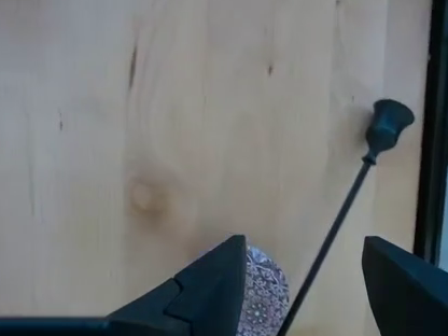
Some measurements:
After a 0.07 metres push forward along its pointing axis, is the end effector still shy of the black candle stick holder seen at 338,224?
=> Yes.
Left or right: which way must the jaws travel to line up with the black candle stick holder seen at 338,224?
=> right
